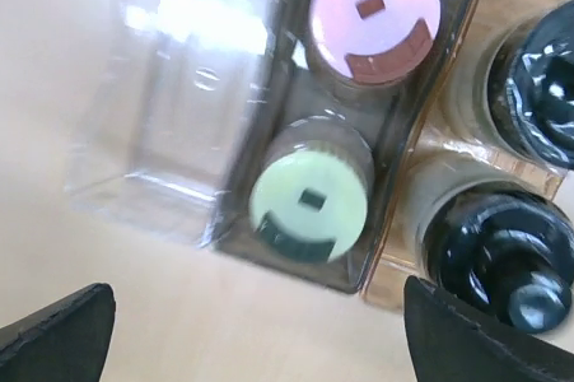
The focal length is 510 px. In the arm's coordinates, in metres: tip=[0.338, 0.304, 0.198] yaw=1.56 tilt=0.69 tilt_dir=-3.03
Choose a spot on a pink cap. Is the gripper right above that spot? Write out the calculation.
Pink cap: pixel (376, 9)
Going straight down, the gripper lands at: (276, 249)
Gap right in the image ≈ 0.037 m
Gap up in the image ≈ 0.088 m
Image right, in the arm's axes = (cos(yaw), sin(yaw)) = (cos(1.56), sin(1.56)) = (0.011, 1.000)
Image up, in the arm's axes = (-sin(yaw), cos(yaw)) = (-1.000, 0.011)
Move = gap right × image right + gap up × image up = 0.037 × (0.011, 1.000) + 0.088 × (-1.000, 0.011) = (-0.088, 0.038) m
Goal = tip + move = (0.338, 0.304) + (-0.088, 0.038) = (0.250, 0.342) m
Distance to move = √((-0.088)² + 0.038²) = 0.096 m
Lined up (within 0.02 m)? 0.096 ≥ 0.02, so no
